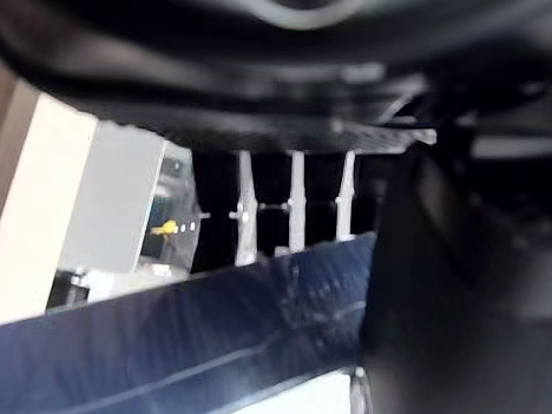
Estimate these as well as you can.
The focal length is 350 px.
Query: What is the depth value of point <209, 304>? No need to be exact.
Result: about 8 cm
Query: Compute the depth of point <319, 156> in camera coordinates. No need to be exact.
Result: about 9 cm
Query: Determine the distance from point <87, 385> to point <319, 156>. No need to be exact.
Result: about 7 cm
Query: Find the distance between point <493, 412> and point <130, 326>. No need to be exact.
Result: about 7 cm
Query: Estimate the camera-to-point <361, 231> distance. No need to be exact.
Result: about 10 cm
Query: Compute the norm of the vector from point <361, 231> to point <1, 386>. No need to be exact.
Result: about 9 cm
